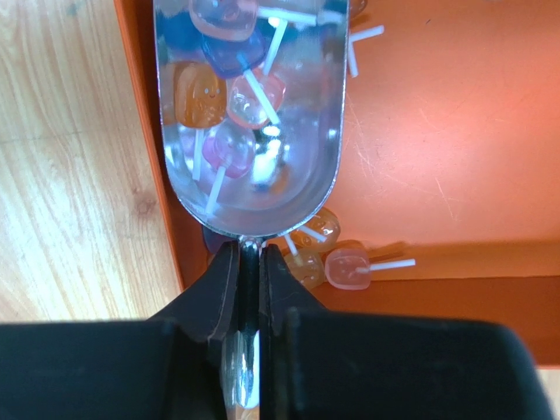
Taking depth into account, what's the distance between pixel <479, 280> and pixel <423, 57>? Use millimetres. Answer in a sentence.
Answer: Between pixel <479, 280> and pixel <423, 57>, the distance is 128 mm.
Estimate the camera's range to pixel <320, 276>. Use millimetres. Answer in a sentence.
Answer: In camera coordinates, pixel <320, 276> has a depth of 209 mm.
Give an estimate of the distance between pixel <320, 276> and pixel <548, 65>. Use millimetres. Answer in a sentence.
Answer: Measured point to point, pixel <320, 276> and pixel <548, 65> are 143 mm apart.
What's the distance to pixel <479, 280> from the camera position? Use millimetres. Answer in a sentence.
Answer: Seen from the camera, pixel <479, 280> lies at a depth of 222 mm.
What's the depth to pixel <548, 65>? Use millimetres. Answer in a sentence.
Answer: From the lens, pixel <548, 65> is about 176 mm away.
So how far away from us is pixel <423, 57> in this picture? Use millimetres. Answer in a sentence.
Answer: From where the picture was taken, pixel <423, 57> is about 173 mm away.
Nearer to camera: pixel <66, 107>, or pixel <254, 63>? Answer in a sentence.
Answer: Of pixel <66, 107> and pixel <254, 63>, the shallower in depth is pixel <254, 63>.
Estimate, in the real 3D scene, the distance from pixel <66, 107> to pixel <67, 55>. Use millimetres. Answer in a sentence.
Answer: The vector from pixel <66, 107> to pixel <67, 55> has a length of 21 mm.
